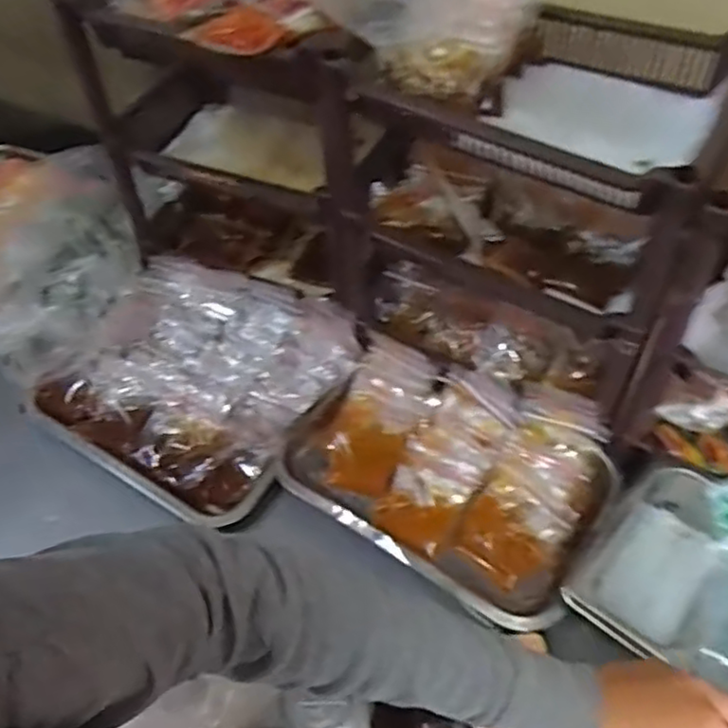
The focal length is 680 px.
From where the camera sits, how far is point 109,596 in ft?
1.052

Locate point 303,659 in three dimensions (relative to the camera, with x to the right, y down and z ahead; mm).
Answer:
(-35, 170, 392)

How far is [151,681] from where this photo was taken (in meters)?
0.340

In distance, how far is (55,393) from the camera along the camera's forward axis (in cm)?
72.2

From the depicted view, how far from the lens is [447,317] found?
746mm

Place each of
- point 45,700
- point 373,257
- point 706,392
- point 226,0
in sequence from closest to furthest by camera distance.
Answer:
1. point 45,700
2. point 706,392
3. point 226,0
4. point 373,257

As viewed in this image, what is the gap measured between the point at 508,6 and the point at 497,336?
0.314 meters

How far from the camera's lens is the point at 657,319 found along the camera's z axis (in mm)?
500

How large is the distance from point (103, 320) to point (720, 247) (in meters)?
0.582

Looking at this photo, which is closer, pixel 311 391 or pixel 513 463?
pixel 513 463

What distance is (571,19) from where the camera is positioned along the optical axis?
0.537 metres

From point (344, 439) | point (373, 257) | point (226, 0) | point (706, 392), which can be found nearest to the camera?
point (706, 392)

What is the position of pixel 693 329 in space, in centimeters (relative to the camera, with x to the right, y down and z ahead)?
(27.8, -2.9, 57.5)

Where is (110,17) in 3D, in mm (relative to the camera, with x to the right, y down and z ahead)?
(-210, -287, 565)

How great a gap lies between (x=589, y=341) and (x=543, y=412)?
110mm

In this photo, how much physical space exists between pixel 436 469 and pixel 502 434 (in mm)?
78

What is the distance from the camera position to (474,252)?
624mm

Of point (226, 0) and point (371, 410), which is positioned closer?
point (226, 0)

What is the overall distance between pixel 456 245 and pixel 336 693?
374 millimetres

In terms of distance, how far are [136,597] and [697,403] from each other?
42.3 cm

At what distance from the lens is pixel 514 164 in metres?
0.478

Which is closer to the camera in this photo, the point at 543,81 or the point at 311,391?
the point at 543,81

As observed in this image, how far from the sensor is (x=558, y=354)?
0.706 m
